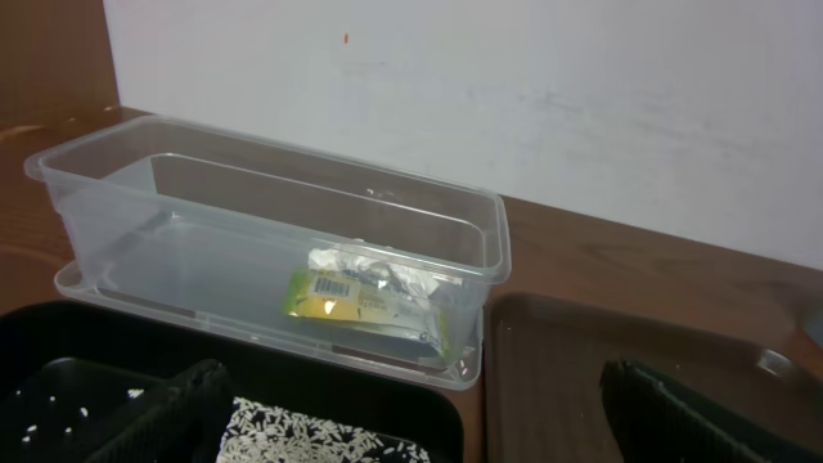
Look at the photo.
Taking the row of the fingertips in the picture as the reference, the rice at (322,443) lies below it.
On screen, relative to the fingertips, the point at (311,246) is higher.
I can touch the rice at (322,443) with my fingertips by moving 57 mm left, 161 mm down and 105 mm forward.
